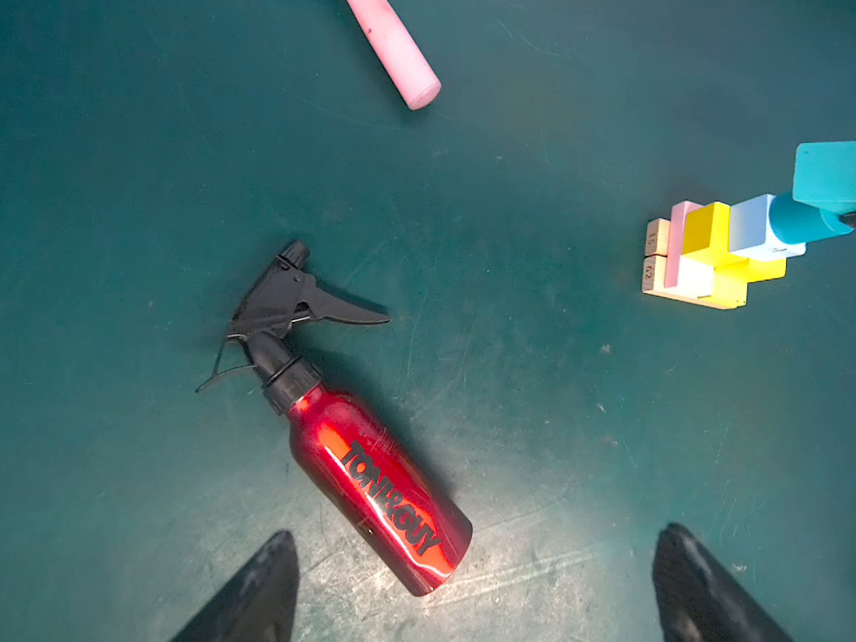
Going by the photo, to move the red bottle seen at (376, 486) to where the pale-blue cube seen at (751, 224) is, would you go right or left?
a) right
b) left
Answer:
a)
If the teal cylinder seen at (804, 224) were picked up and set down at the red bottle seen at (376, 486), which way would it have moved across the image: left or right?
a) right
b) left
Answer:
b)
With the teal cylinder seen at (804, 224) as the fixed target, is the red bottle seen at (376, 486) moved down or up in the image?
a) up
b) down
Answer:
a)
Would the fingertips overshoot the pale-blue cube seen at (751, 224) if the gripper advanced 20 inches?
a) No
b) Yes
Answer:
b)
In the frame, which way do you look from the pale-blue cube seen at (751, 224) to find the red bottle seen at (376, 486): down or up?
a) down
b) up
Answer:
a)
